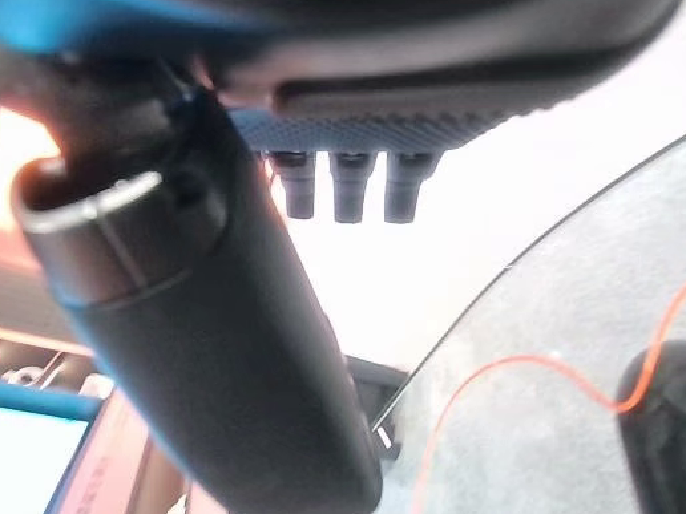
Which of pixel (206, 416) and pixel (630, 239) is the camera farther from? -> Pixel (630, 239) is the farther one.
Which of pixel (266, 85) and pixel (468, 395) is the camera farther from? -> Pixel (468, 395) is the farther one.
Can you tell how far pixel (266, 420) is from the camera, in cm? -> I'd estimate 6.7 centimetres.
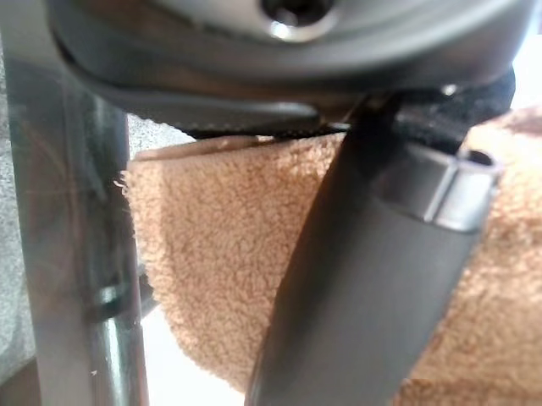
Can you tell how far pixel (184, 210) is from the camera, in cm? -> I'd estimate 8.9 centimetres.
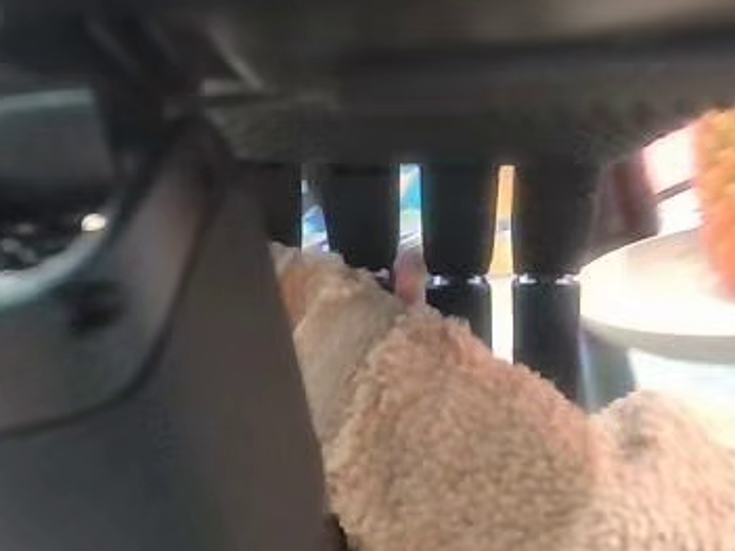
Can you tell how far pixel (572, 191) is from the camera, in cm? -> I'd estimate 11.1 centimetres.
